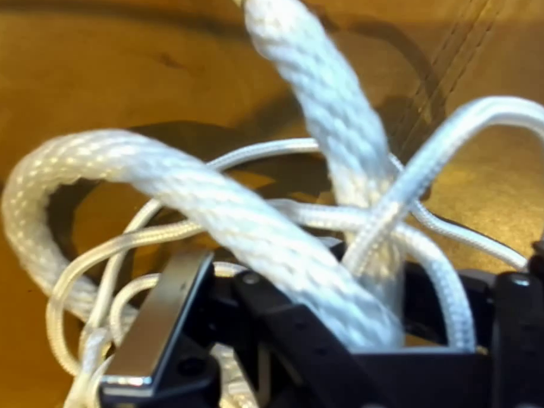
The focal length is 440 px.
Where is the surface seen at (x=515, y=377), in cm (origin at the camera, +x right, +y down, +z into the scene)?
(4.4, 3.2, 7.9)

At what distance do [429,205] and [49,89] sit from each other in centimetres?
17.3

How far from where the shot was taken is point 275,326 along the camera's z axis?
3.80 inches

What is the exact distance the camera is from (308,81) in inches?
5.59

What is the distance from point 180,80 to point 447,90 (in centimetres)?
11.2

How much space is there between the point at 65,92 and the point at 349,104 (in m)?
0.123

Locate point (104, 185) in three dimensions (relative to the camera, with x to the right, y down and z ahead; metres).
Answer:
(-0.077, -0.008, 0.200)

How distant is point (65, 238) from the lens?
207 millimetres

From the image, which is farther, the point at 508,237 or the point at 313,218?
the point at 508,237

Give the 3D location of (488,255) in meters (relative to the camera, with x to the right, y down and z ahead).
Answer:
(0.100, 0.024, 0.201)

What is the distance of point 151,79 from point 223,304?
0.108 meters

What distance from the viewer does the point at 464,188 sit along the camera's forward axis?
192 millimetres

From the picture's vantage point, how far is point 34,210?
0.178 metres

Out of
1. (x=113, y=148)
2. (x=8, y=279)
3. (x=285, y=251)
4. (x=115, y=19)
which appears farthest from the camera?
(x=8, y=279)

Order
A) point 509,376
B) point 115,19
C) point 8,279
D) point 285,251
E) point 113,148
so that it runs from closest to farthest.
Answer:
point 509,376 < point 285,251 < point 113,148 < point 115,19 < point 8,279

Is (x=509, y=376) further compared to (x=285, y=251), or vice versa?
(x=285, y=251)

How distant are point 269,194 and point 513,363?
0.128 m

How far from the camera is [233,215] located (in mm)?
131

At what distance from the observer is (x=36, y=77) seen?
0.185m

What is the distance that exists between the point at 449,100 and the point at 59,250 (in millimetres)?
185

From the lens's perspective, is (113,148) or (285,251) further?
(113,148)

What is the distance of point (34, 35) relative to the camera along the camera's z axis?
180mm

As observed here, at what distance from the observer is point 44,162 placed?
16.0 centimetres
